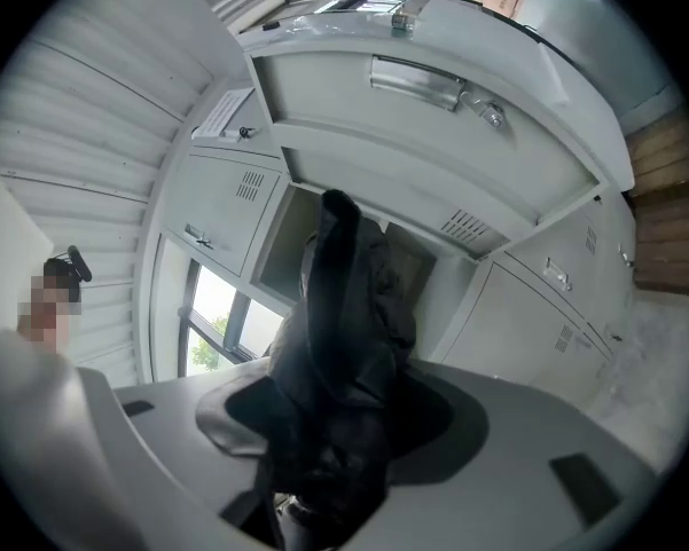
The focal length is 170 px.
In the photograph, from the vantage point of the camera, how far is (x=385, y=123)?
0.524 feet

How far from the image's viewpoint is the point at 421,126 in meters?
0.146

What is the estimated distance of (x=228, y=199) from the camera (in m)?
0.363

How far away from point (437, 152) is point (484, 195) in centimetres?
7.8

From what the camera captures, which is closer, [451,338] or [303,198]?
[451,338]

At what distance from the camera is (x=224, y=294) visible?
4.198ft

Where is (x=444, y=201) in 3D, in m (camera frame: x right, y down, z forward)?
(0.147, -0.108, 0.224)

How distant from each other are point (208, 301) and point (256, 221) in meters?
1.473

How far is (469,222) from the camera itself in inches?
9.34

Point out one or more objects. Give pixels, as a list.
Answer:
- umbrella (341, 328)

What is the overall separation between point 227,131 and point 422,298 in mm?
769

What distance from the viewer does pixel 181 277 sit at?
3.959 ft

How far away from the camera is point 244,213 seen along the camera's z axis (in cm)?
35.8

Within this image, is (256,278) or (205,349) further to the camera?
(205,349)

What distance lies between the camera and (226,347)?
1249 millimetres

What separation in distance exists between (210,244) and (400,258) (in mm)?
665

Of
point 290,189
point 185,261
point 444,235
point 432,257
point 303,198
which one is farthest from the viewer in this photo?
point 185,261

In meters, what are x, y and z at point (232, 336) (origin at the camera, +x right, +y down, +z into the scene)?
(-0.918, 0.504, 1.225)
